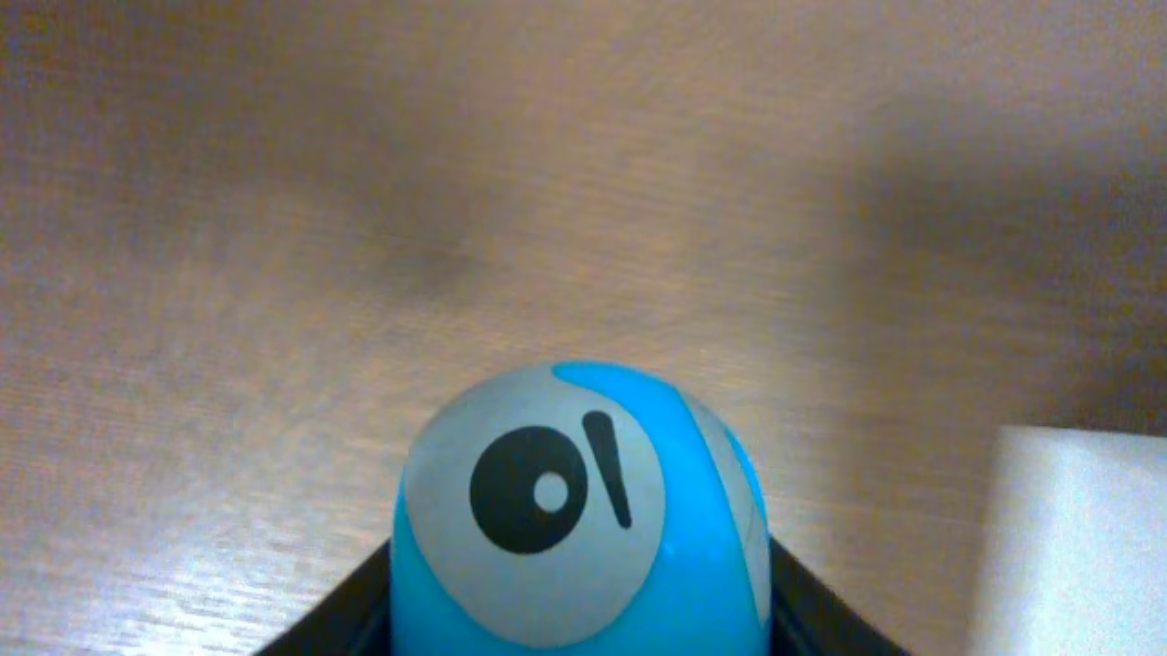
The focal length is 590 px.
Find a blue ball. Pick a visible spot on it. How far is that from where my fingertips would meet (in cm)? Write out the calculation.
Where the fingertips would meet: at (579, 539), depth ≈ 9.5 cm
Blue ball: at (580, 543), depth ≈ 6.9 cm
Forward = object depth − fingertip depth = 6.9 − 9.5 = -2.6 cm
Right of the fingertips ≈ 0.0 cm
Down from the fingertips ≈ -0.9 cm
Total distance = √(forward² + right² + down²) = √((-2.6)² + 0.0² + (-0.9)²) = 2.8 cm
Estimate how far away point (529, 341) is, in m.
0.173
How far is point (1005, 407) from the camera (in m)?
0.176
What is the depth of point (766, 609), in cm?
6.7
